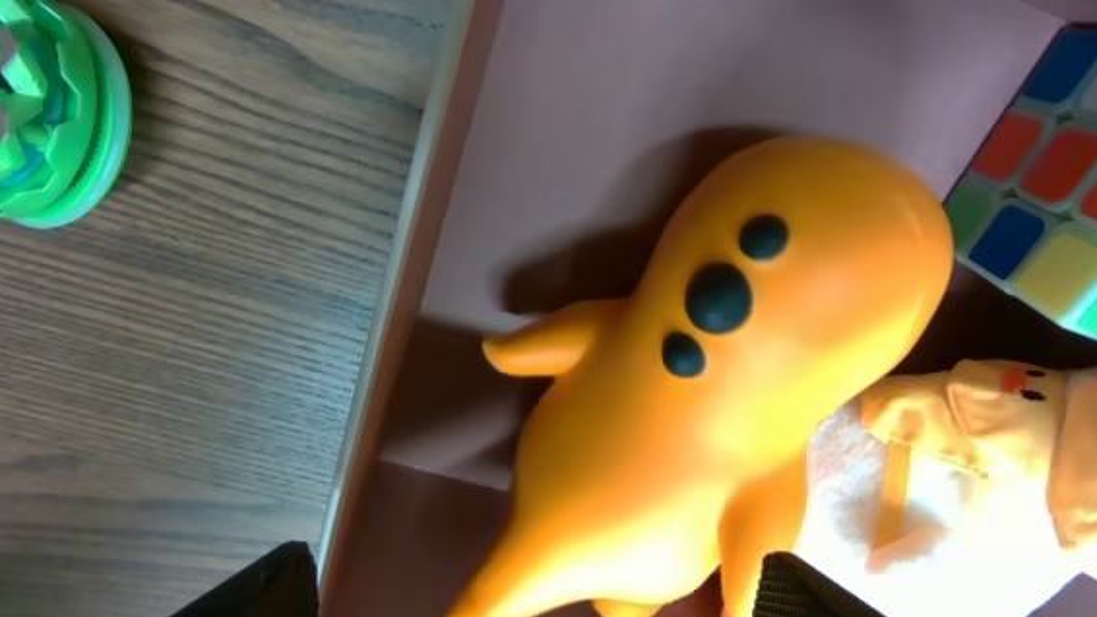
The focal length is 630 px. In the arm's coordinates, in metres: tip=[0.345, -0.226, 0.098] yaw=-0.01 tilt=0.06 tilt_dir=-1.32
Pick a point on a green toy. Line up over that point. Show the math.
Green toy: pixel (24, 84)
Where the gripper would land: (535, 345)
Gap right in the picture ≈ -0.102 m
Gap up in the picture ≈ 0.061 m
Picture right, in the arm's axes = (cos(yaw), sin(yaw)) = (cos(-0.01), sin(-0.01)) = (1.000, -0.010)
Picture up, in the arm's axes = (-sin(yaw), cos(yaw)) = (0.010, 1.000)
Move = gap right * picture right + gap up * picture up = -0.102 * (1.000, -0.010) + 0.061 * (0.010, 1.000) = (-0.101, 0.062) m
New position = tip + move = (0.345, -0.226) + (-0.101, 0.062) = (0.244, -0.164) m
Distance to move = sqrt((-0.101)^2 + 0.062^2) = 0.119 m
Lined up before the move (within 0.02 m)? 0.119 >= 0.02, so no
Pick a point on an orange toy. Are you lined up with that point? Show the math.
Orange toy: pixel (778, 309)
Where the gripper would land: (535, 345)
Gap right in the picture ≈ 0.049 m
Gap up in the picture ≈ 0.022 m
Picture right, in the arm's axes = (cos(yaw), sin(yaw)) = (cos(-0.01), sin(-0.01)) = (1.000, -0.010)
Picture up, in the arm's axes = (-sin(yaw), cos(yaw)) = (0.010, 1.000)
Move = gap right * picture right + gap up * picture up = 0.049 * (1.000, -0.010) + 0.022 * (0.010, 1.000) = (0.049, 0.022) m
New position = tip + move = (0.345, -0.226) + (0.049, 0.022) = (0.394, -0.204) m
Distance to move = sqrt(0.049^2 + 0.022^2) = 0.054 m
Lined up (within 0.02 m)? 0.054 >= 0.02, so no
